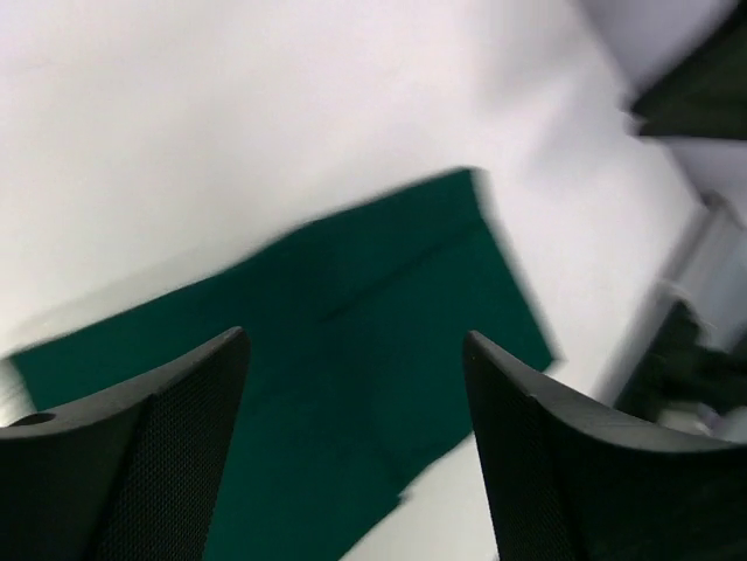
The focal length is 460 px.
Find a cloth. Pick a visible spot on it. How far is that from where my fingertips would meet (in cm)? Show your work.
Where the fingertips would meet: pixel (353, 338), depth ≈ 14.9 cm
Cloth: pixel (356, 309), depth ≈ 38.6 cm
Ahead = object depth - fingertip depth = 38.6 - 14.9 = 23.7 cm
Right of the fingertips ≈ -0.7 cm
Down from the fingertips ≈ 0.4 cm
Distance = √(ahead² + right² + down²) = √(23.7² + (-0.7)² + 0.4²) = 23.7 cm
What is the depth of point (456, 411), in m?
0.42
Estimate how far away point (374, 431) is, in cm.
38.5
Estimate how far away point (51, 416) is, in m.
0.08
